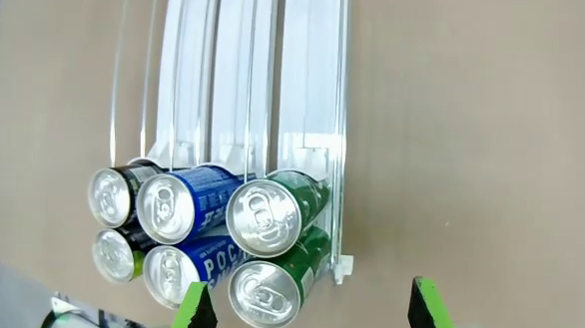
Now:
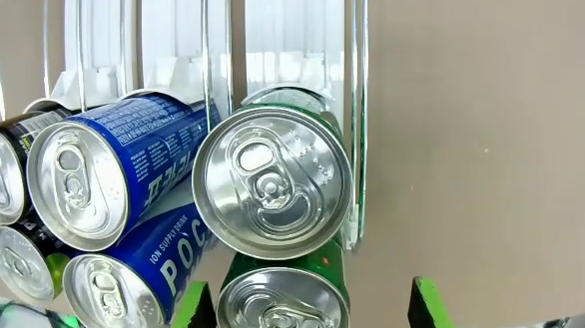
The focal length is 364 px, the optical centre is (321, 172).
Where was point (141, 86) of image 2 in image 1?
[209, 159]
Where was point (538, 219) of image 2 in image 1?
[498, 281]
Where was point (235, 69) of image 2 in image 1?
[270, 155]
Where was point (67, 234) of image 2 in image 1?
[154, 234]
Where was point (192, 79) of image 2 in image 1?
[242, 159]
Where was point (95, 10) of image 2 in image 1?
[180, 102]
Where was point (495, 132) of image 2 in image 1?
[456, 209]
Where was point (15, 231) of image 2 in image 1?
[116, 232]
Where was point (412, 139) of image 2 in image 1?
[390, 211]
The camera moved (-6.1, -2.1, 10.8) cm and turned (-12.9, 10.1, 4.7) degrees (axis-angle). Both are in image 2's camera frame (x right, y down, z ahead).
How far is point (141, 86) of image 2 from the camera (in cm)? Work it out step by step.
Same point in image 1: (209, 159)
Lens distortion: too large to triangulate
Estimated depth ≈ 23.4 cm
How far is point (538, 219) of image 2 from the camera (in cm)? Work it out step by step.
Same point in image 1: (498, 281)
Lens distortion: too large to triangulate
Estimated depth ≈ 27.4 cm
